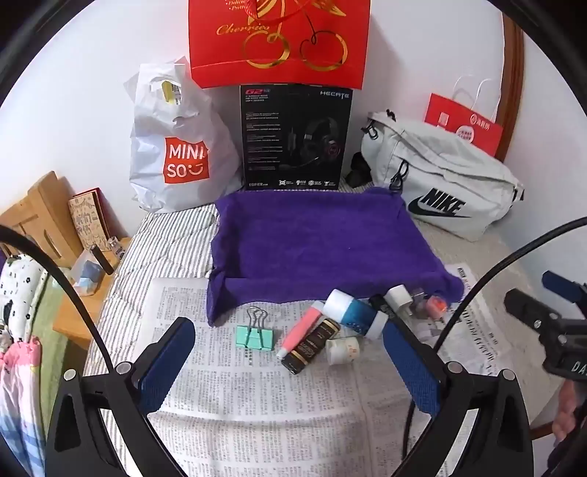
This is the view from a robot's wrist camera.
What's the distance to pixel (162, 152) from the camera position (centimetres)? Estimated at 32.8 centimetres.
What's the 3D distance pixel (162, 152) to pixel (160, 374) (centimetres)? They're about 39.0 centimetres apart.
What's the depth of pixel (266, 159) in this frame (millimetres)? Close to 429 millimetres.
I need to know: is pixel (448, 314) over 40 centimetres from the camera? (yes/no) no
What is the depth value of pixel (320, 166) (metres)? It's roughly 0.451 metres from the lens.
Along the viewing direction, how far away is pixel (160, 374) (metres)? Roughly 0.068 metres.
